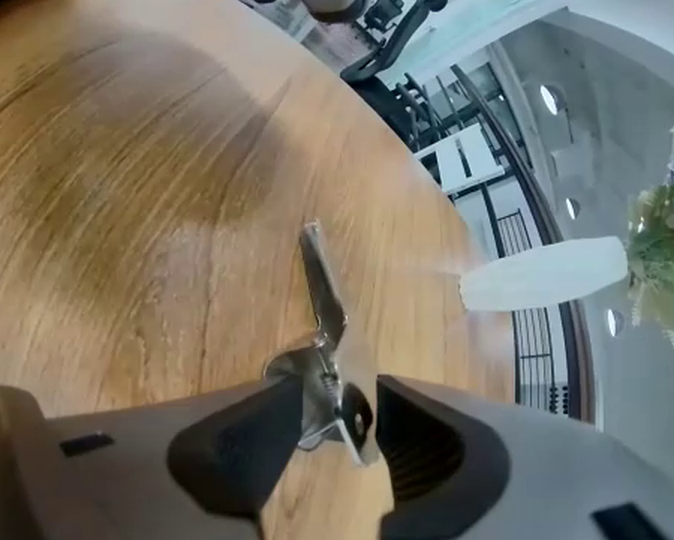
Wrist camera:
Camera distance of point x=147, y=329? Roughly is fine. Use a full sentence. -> From the viewpoint of this photo, point x=147, y=329 is 0.07 m away.
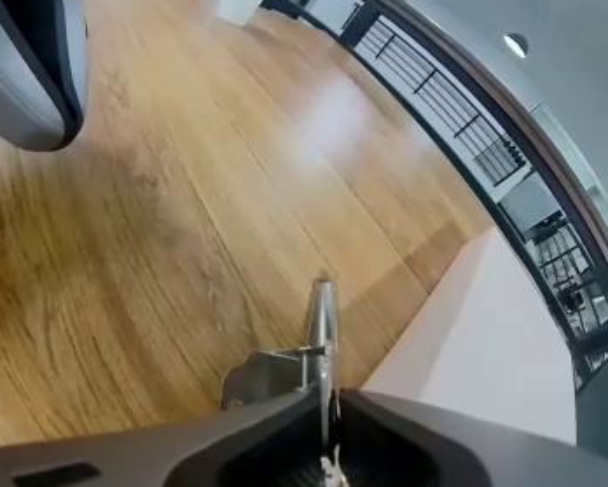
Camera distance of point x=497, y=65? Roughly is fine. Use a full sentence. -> From the viewpoint of this photo, point x=497, y=65 is 3.87 m away.
